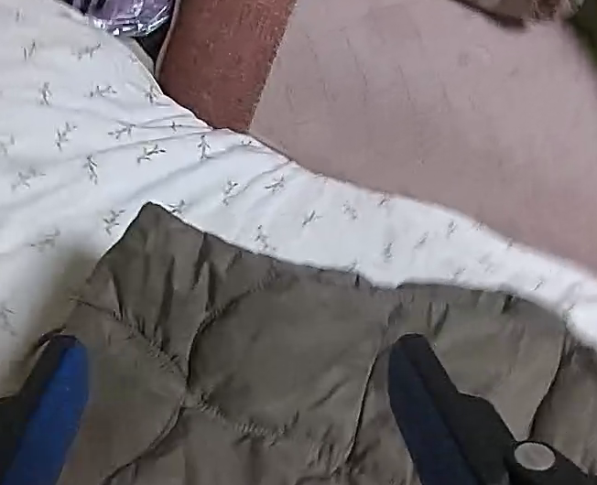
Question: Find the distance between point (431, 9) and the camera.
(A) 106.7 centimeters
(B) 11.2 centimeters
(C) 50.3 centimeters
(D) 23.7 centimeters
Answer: C

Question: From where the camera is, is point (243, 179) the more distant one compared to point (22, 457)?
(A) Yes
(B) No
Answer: A

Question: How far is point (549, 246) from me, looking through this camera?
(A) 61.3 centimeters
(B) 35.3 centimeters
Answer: A

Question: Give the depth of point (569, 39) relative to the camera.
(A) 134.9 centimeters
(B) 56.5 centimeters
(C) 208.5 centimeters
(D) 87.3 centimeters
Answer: B

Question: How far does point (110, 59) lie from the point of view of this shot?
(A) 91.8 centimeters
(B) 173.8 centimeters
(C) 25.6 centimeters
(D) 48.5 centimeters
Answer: D

